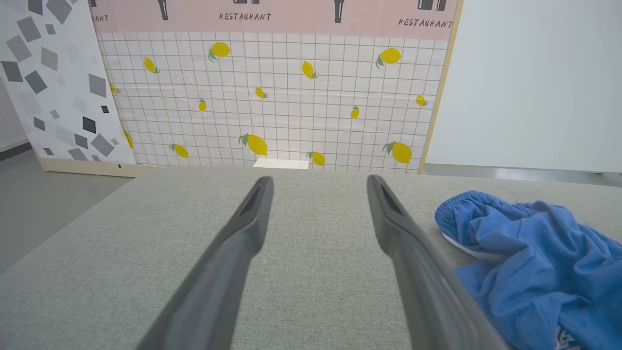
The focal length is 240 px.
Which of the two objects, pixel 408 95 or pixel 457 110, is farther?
pixel 457 110

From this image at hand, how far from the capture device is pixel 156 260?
254mm

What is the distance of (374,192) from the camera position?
0.095 m

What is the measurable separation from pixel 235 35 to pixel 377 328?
0.881m

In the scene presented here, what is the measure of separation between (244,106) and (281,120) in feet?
0.493

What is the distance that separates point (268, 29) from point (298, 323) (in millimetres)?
831

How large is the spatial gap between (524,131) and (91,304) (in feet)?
4.754

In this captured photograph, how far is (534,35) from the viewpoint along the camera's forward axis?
0.849 metres

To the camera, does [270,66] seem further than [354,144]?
No

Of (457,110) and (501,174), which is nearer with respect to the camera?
(457,110)

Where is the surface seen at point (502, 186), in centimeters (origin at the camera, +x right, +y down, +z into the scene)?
(35.2, 3.9, 41.6)

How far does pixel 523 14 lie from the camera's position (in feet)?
2.694

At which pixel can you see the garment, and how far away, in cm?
(529, 263), 17.0 cm

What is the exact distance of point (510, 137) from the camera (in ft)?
3.386

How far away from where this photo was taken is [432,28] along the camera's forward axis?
744mm

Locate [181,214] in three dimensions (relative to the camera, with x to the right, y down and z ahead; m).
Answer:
(-0.175, 0.068, 0.325)

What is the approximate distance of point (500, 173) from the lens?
1118mm

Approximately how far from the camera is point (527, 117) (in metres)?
0.986
